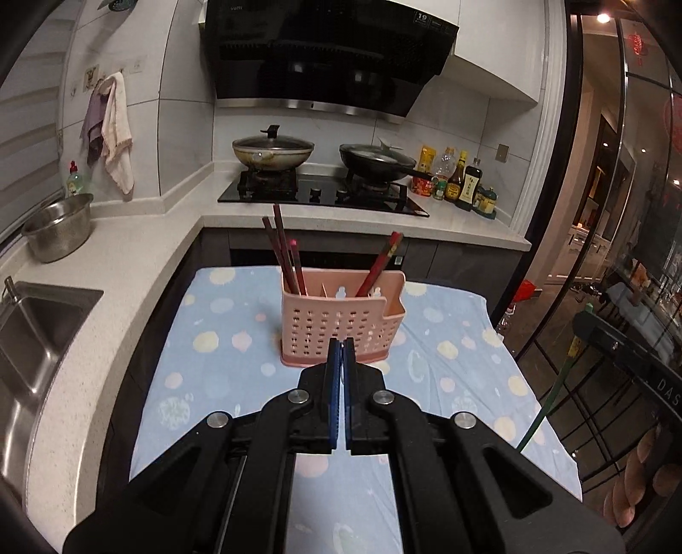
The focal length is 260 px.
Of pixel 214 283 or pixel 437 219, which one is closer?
pixel 214 283

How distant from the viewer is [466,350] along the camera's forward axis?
478mm

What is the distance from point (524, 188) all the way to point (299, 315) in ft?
3.945

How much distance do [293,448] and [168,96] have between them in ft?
2.895

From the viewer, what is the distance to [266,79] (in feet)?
2.760

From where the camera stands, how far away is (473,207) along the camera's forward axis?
1.192 metres

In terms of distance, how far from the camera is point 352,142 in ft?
3.871

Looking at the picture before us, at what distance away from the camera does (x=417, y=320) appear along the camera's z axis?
538 millimetres

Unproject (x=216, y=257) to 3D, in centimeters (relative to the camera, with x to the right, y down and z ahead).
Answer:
(-40.5, -6.3, 78.2)

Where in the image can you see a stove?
[319, 196]

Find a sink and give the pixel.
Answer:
[38,337]

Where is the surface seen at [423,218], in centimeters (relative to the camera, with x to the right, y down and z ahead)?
(29.9, -21.2, 91.6)

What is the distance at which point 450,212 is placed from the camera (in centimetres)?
107.4

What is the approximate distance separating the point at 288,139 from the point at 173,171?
1.438 ft

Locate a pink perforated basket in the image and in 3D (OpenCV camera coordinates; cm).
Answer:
[336, 328], at (-0.7, 7.4, 36.5)

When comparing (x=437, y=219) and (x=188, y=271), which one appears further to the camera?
(x=437, y=219)

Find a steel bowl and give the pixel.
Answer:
[59,226]

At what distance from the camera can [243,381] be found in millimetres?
352

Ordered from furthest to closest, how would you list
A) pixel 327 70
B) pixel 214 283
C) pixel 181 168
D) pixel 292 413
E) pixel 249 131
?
pixel 249 131 → pixel 327 70 → pixel 181 168 → pixel 214 283 → pixel 292 413

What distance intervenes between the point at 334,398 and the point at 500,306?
141.3 centimetres

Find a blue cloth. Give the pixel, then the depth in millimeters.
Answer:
(221,341), 401 millimeters

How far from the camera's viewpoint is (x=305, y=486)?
241mm
